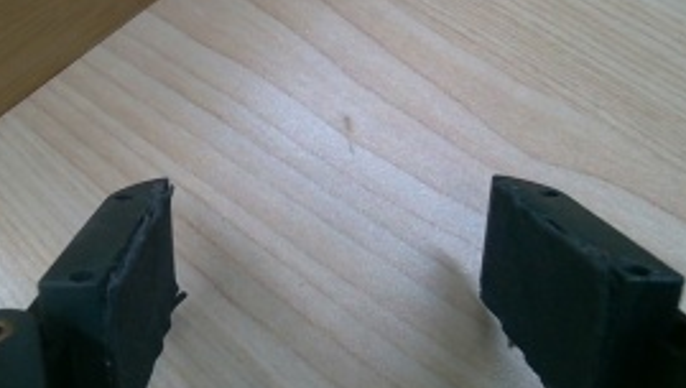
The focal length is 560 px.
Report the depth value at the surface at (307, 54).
13.6 centimeters
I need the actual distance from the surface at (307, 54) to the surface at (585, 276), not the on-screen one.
8.8 centimeters
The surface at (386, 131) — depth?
12.9 centimeters
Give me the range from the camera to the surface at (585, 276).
7.1 centimeters
